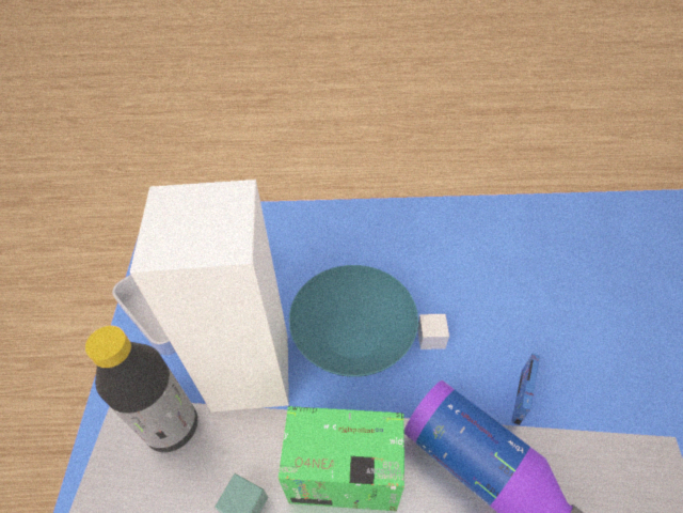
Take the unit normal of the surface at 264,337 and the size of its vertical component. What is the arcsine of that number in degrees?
0
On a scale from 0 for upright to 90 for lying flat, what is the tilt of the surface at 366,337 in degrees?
90
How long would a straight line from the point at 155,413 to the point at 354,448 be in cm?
17.8
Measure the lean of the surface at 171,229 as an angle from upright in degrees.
90
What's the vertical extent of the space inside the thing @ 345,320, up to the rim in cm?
4.1
